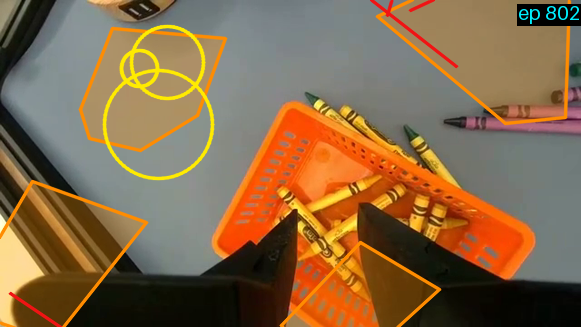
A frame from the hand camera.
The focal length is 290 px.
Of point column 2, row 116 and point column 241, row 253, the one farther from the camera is point column 2, row 116.
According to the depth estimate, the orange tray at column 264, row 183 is twenty-one centimetres from the camera.
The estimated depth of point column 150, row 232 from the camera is twenty-nine centimetres.
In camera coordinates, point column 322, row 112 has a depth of twenty-three centimetres.
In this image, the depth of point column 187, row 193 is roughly twenty-seven centimetres.
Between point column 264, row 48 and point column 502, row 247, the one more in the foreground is point column 502, row 247.
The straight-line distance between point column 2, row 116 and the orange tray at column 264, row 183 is thirty-six centimetres.
